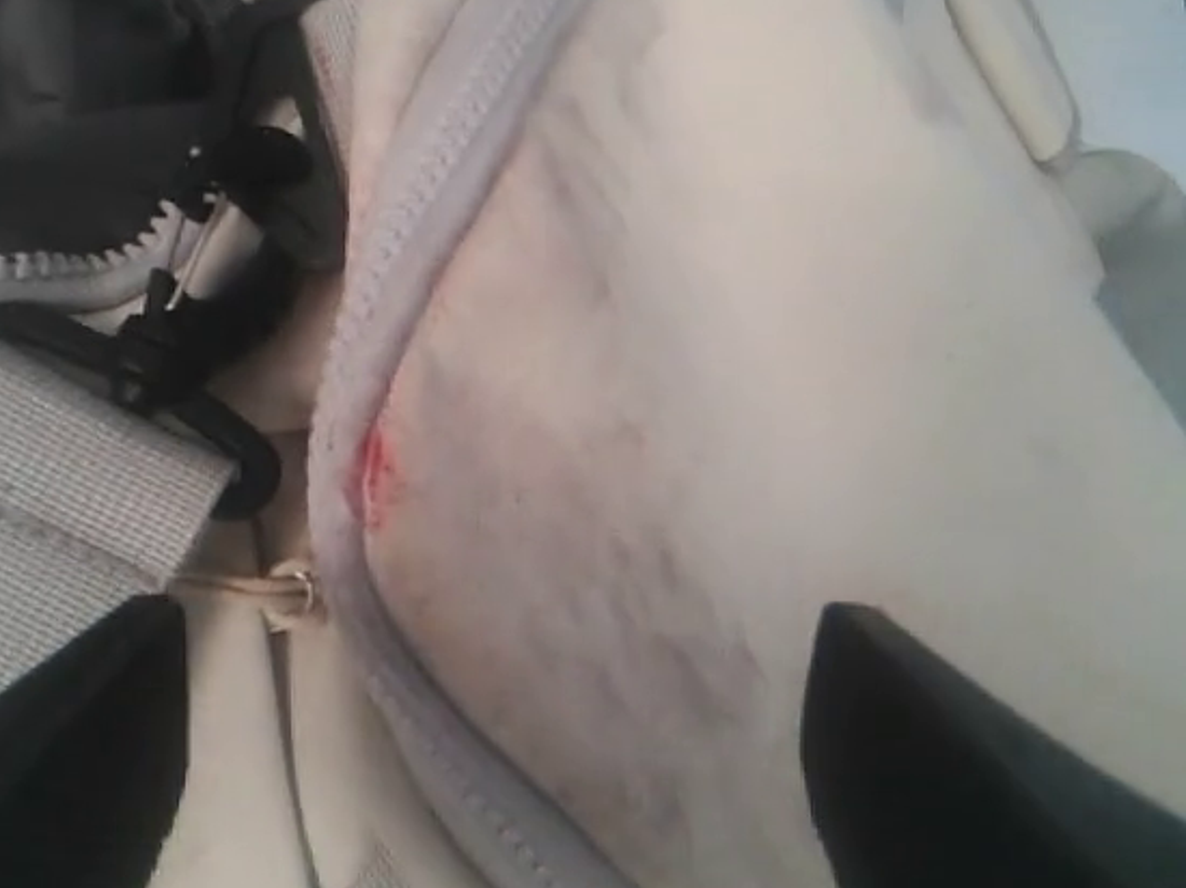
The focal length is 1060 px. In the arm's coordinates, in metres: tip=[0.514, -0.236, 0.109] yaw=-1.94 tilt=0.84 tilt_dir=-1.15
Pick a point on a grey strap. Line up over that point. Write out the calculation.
Grey strap: at (48, 505)
Spot straight below the gripper: (226, 642)
Error right in the picture ≈ -0.032 m
Error up in the picture ≈ 0.021 m
Picture right, in the arm's axes = (cos(yaw), sin(yaw)) = (cos(-1.94), sin(-1.94)) = (-0.361, -0.933)
Picture up, in the arm's axes = (-sin(yaw), cos(yaw)) = (0.933, -0.361)
Move = error right × picture right + error up × picture up = -0.032 × (-0.361, -0.933) + 0.021 × (0.933, -0.361) = (0.031, 0.022) m
Target = tip + move = (0.514, -0.236) + (0.031, 0.022) = (0.545, -0.214) m
Distance to move = √(0.031² + 0.022²) = 0.038 m
Already lined up (within 0.02 m)? 0.038 ≥ 0.02, so no
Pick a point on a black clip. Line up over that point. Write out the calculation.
Black clip: at (33, 326)
Spot straight below the gripper: (226, 642)
Error right in the picture ≈ -0.035 m
Error up in the picture ≈ 0.047 m
Picture right, in the arm's axes = (cos(yaw), sin(yaw)) = (cos(-1.94), sin(-1.94)) = (-0.361, -0.933)
Picture up, in the arm's axes = (-sin(yaw), cos(yaw)) = (0.933, -0.361)
Move = error right × picture right + error up × picture up = -0.035 × (-0.361, -0.933) + 0.047 × (0.933, -0.361) = (0.056, 0.016) m
Target = tip + move = (0.514, -0.236) + (0.056, 0.016) = (0.570, -0.220) m
Distance to move = √(0.056² + 0.016²) = 0.058 m
Already lined up (within 0.02 m)? 0.058 ≥ 0.02, so no
